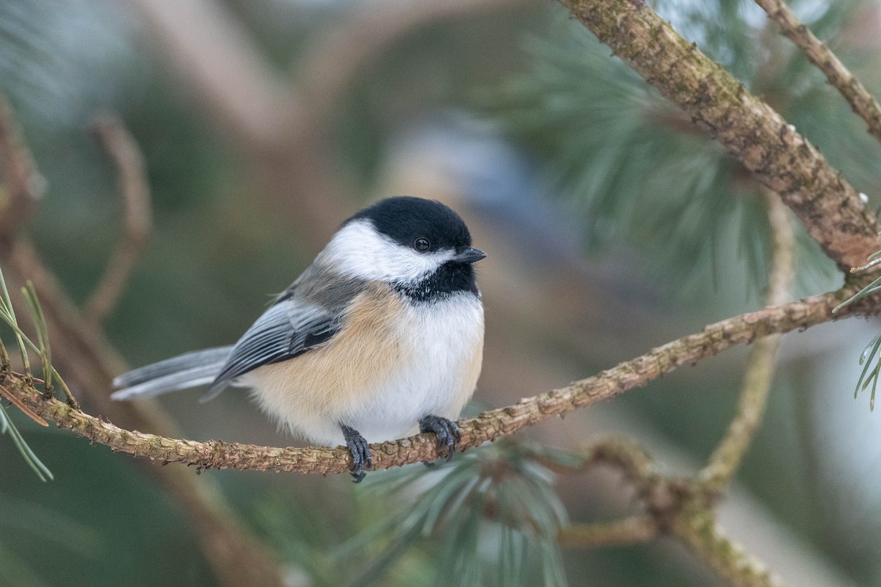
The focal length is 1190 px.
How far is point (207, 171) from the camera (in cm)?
46.8
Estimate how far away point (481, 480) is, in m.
0.319
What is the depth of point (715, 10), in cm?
34.5
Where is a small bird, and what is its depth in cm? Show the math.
Location: (357, 336)
Edges: (111, 397), (484, 256)
Apparent size = √((484 − 111)² + (397 − 256)²) = 399 px
Physical size ≈ 11.6 cm
Distance = focal length × physical size ÷ apparent size = 1190 × 11.6 ÷ 399 = 34.6 cm
